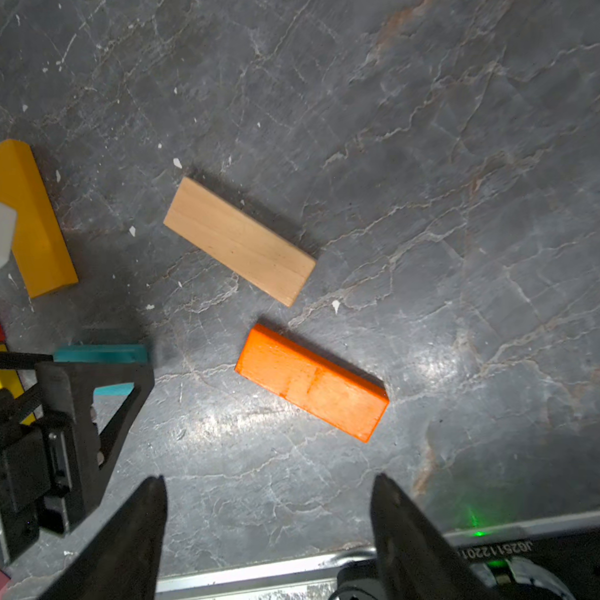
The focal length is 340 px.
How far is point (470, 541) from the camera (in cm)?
21.3
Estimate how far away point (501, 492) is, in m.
0.205
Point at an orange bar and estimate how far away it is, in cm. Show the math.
Position in the image: (342, 398)
Edge pixels: (244, 346), (380, 419)
Apparent span = sqrt((380 - 244)**2 + (419 - 346)**2) = 154 px
Physical span ~ 8.9 cm
Depth = focal length * physical span / apparent span = 340 * 8.9 / 154 = 19.6 cm
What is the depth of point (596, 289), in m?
0.180
